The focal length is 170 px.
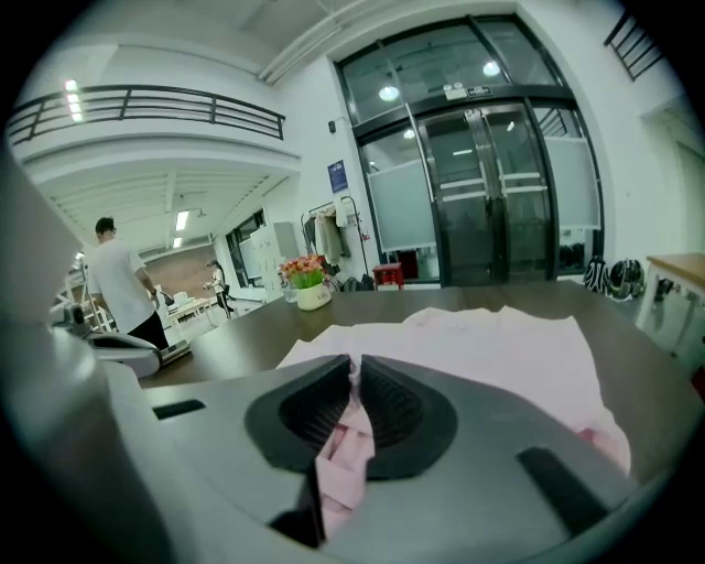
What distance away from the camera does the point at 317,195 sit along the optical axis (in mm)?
2587

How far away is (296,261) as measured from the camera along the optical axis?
1.884ft

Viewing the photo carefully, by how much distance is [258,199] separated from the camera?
3470mm

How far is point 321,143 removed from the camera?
2252mm

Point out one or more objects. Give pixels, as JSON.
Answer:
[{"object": "person", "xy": [116, 289]}]

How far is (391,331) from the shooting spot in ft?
1.092

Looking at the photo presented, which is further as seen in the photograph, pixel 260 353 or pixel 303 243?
pixel 303 243

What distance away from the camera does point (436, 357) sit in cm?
23.8

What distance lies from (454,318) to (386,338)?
15.7 cm

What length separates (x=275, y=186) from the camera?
3033 millimetres

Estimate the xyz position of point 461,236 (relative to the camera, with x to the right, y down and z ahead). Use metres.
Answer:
(1.450, -0.541, 2.012)

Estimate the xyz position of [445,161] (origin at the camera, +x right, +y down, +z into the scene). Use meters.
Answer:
(1.211, -1.527, 1.793)

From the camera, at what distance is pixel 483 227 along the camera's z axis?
1.826 meters

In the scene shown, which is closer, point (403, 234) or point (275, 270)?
point (403, 234)

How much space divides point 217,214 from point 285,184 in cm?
278.9

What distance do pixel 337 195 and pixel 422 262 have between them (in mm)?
1682

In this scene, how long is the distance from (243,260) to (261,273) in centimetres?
270.1

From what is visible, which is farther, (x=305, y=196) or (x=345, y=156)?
(x=305, y=196)
